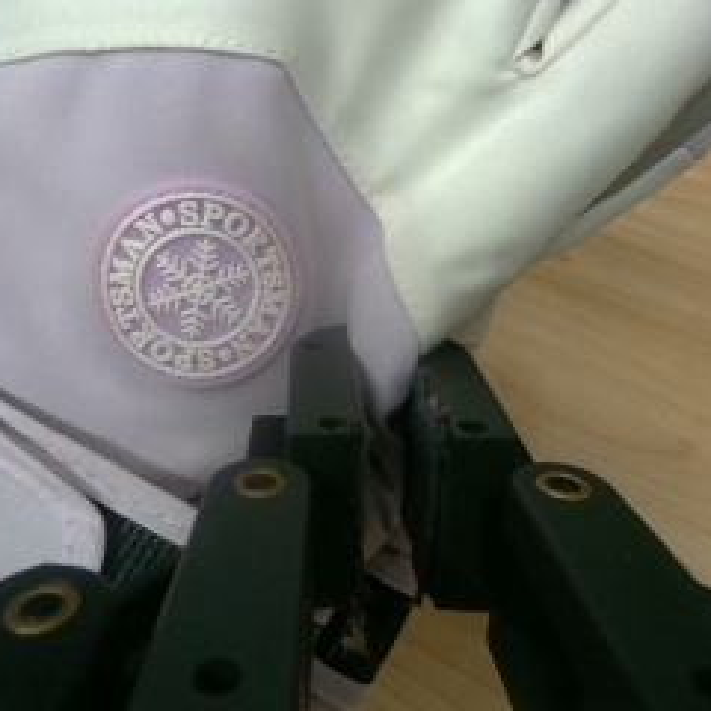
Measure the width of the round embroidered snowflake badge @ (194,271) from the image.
The round embroidered snowflake badge @ (194,271): about 2.8 cm.
